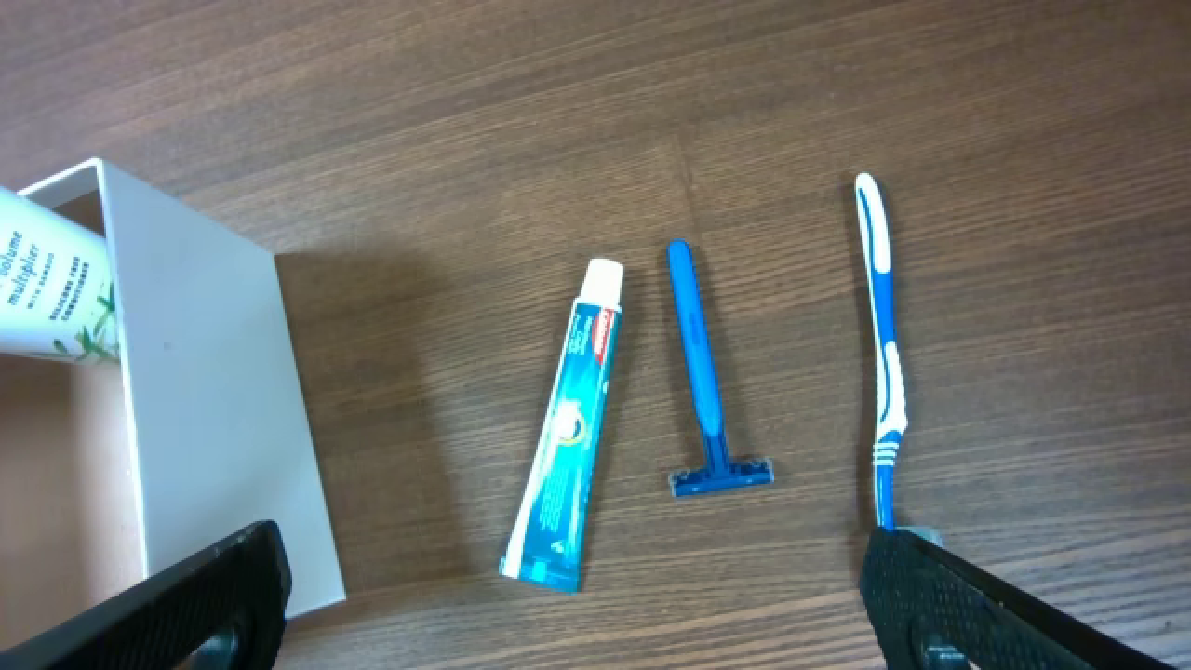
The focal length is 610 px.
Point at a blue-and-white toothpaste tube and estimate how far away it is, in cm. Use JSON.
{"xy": [540, 561], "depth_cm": 25.6}
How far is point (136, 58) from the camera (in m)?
0.38
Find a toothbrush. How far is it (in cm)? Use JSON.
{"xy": [869, 207], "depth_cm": 26.6}
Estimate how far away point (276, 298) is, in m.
0.31
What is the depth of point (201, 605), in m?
0.07
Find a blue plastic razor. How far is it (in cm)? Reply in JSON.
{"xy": [726, 475], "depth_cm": 24.7}
